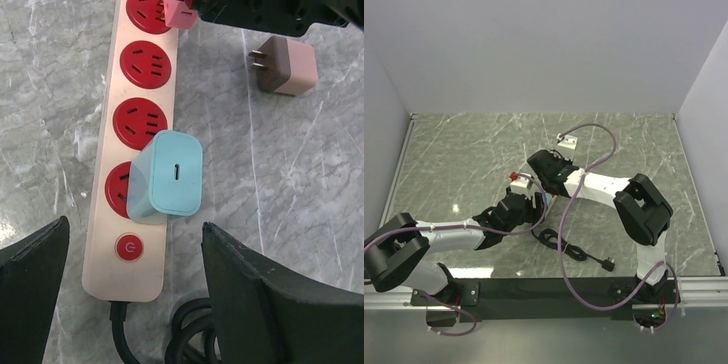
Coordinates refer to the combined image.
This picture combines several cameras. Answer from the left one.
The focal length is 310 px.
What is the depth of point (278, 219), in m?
0.25
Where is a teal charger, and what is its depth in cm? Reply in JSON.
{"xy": [168, 176], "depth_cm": 14.9}
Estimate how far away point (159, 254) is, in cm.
18.9
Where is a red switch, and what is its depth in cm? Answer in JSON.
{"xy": [128, 248], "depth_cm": 18.2}
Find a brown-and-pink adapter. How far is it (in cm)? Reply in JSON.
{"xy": [287, 65], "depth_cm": 25.6}
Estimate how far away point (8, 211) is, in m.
0.20
